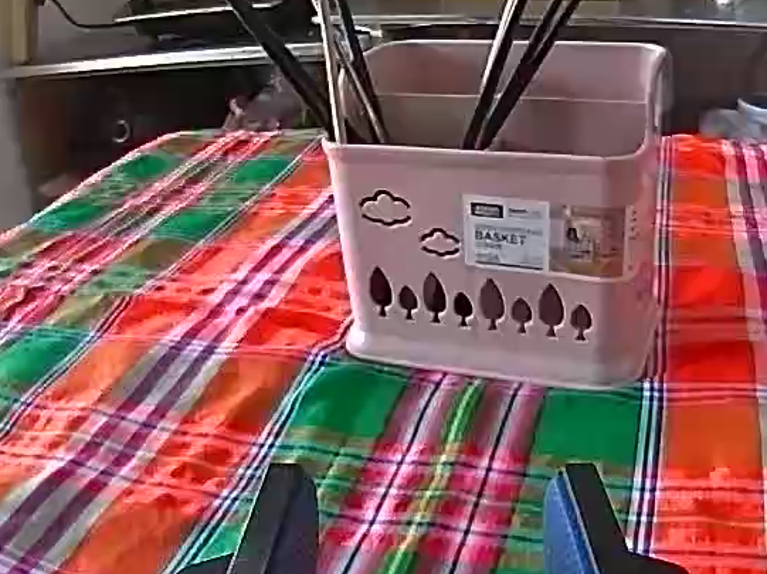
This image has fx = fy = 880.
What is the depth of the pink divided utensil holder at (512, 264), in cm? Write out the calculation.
Actual span ≈ 14.4 cm
Edge pixels: (337, 203), (655, 218)
Span in the image = √((655 - 337)² + (218 - 203)²) = 318 px
Distance from the camera = focal length × actual span / span in the image = 880 × 14.4 / 318 = 39.8 cm
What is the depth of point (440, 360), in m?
0.416
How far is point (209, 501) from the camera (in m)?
0.332
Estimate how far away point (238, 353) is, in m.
0.430
